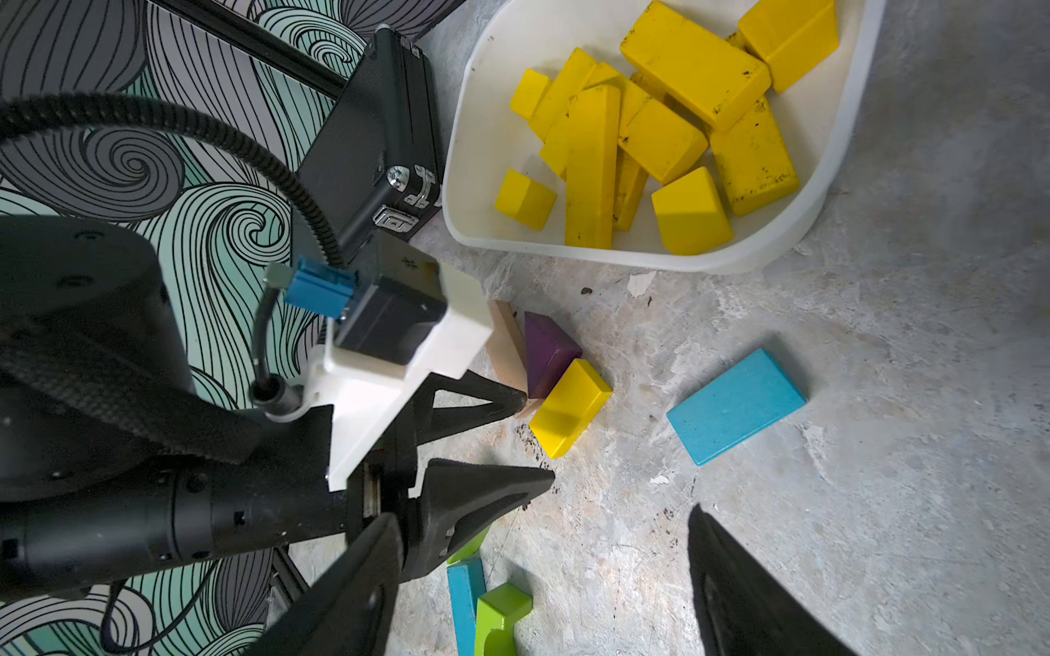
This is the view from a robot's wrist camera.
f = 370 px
how big is the loose yellow block near (571,405) lengthwise
(in inches) Return JSON.
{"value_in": 2.5}
Determine the physical width of the loose yellow block near (571,405). (in inches) Return JSON.
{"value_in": 1.3}
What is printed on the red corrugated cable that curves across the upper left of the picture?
The corrugated cable at the upper left is black rather than red, and no printing can be seen on it.
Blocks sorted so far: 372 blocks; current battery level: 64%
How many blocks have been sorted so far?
372 blocks
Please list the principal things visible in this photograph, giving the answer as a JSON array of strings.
["robot arm with a black gripper", "white plastic bin", "yellow blocks", "blue blocks", "green blocks", "purple block", "beige block", "black hard case", "patterned fabric with swirls", "grey mottled surface"]
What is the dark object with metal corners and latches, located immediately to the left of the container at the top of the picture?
It is a black hard-sided case.
